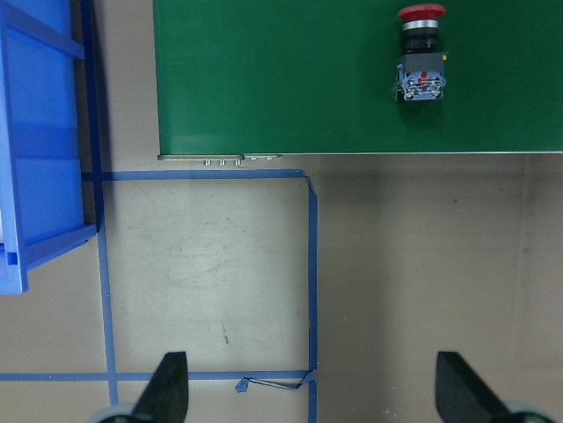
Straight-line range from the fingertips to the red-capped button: 31.7 cm.
